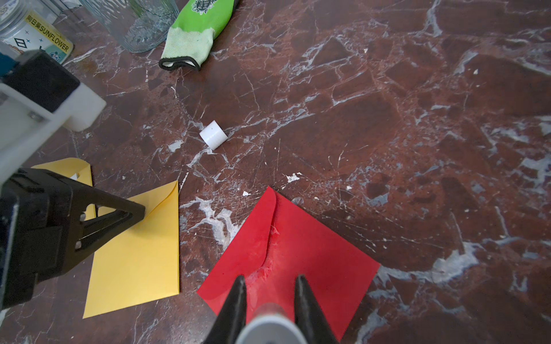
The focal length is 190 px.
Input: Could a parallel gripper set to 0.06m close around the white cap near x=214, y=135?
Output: yes
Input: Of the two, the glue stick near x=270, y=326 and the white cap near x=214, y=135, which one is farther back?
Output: the white cap
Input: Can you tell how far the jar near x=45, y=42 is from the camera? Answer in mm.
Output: approx. 384mm
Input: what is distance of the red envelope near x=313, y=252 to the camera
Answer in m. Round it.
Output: approx. 0.16m
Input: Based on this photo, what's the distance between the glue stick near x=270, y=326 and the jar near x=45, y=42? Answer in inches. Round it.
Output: approx. 24in
